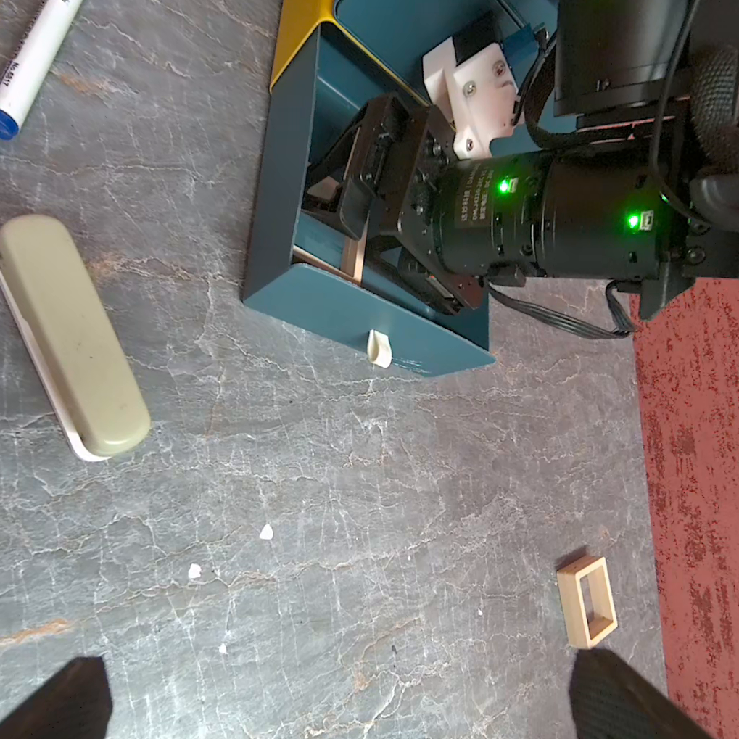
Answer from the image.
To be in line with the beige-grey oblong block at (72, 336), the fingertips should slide 4.6 inches to the left.
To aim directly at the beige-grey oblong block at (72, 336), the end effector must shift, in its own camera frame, up.
